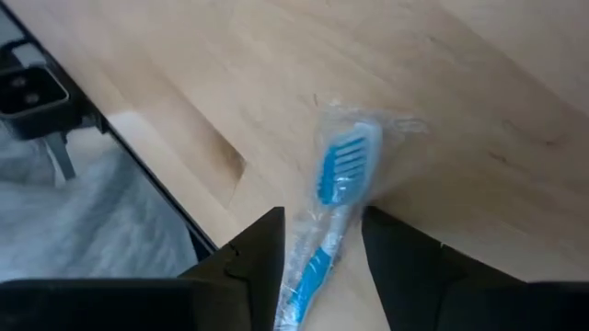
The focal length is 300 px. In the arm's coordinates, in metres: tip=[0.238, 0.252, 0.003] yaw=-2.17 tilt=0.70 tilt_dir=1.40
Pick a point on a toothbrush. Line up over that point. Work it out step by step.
Toothbrush: at (352, 153)
Where the gripper would land: (324, 217)
Error right in the picture ~ 0.007 m
Error up in the picture ~ 0.031 m
Picture right, in the arm's axes = (cos(yaw), sin(yaw)) = (cos(-2.17), sin(-2.17)) = (-0.564, -0.826)
Picture up, in the arm's axes = (-sin(yaw), cos(yaw)) = (0.826, -0.564)
Move = error right * picture right + error up * picture up = 0.007 * (-0.564, -0.826) + 0.031 * (0.826, -0.564) = (0.022, -0.023) m
Target = tip + move = (0.238, 0.252) + (0.022, -0.023) = (0.260, 0.229) m
Distance to move = sqrt(0.022**2 + (-0.023)**2) = 0.032 m
Lined up before moving (within 0.02 m)? 0.032 >= 0.02, so no
